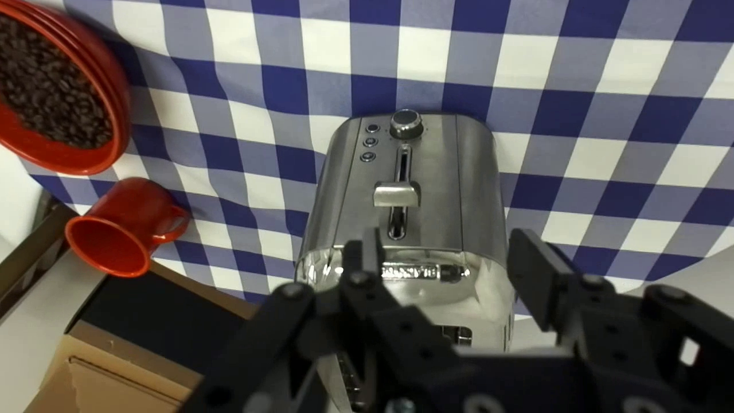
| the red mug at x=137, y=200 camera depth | 46.0cm. |
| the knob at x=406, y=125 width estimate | 2.5cm. |
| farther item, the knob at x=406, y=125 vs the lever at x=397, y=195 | The knob. |
